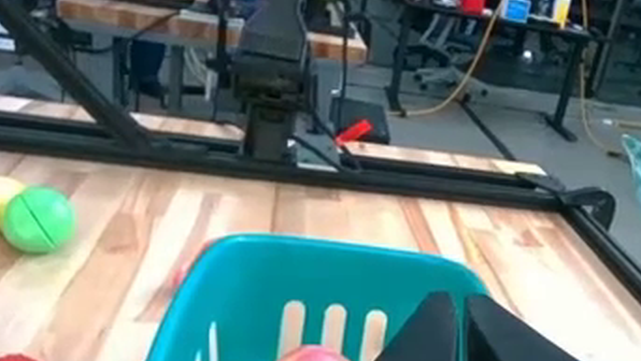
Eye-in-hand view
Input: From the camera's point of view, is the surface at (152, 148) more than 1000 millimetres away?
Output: Nope.
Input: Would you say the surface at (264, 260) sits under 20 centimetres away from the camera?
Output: Nope.
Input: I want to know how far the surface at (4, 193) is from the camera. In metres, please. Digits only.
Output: 0.619
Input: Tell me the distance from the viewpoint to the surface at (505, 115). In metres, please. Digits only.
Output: 3.702
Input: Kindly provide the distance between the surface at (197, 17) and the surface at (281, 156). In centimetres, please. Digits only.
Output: 106.0
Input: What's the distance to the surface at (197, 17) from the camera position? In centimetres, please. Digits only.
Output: 178.4
